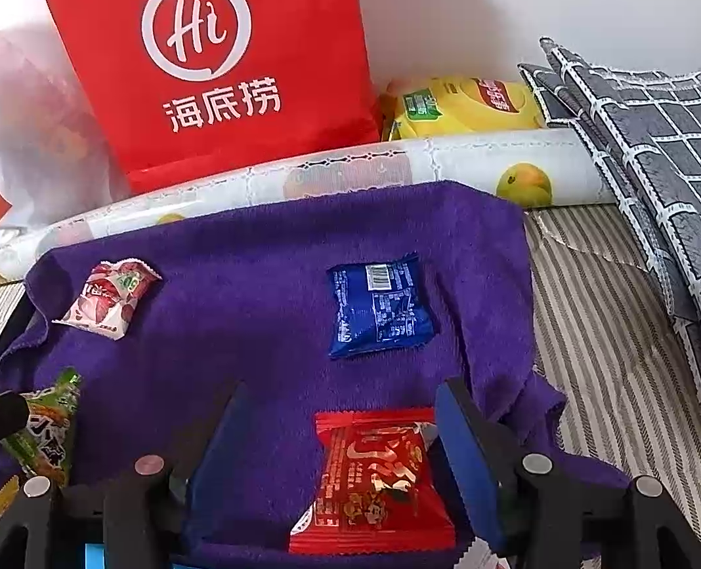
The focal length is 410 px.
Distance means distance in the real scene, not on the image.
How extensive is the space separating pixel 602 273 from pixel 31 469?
340mm

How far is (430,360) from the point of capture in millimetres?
190

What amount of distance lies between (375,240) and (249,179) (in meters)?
0.10

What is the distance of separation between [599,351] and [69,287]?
1.243 ft

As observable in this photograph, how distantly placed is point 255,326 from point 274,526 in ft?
0.37

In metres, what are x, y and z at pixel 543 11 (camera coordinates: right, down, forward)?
(0.186, -0.261, 0.289)

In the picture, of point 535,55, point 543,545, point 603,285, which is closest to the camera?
point 543,545

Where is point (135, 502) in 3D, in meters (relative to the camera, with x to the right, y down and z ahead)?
(-0.040, 0.041, 0.060)

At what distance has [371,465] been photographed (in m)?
0.13

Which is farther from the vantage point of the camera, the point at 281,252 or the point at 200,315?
the point at 281,252

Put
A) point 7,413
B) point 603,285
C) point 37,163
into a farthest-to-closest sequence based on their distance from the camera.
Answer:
point 37,163 → point 603,285 → point 7,413

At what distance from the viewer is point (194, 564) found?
0.10 meters

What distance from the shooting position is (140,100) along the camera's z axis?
261 mm

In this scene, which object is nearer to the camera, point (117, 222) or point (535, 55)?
point (117, 222)

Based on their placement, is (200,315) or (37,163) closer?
(200,315)

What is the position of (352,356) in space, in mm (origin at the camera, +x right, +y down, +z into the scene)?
(1, 36, 200)

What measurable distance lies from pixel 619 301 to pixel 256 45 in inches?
11.18

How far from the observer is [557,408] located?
0.13 metres

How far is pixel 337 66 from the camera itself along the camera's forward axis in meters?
0.24

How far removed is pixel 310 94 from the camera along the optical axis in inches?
10.19

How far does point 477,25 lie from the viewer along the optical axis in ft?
1.01

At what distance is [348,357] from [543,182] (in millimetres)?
173

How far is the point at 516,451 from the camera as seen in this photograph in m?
0.08
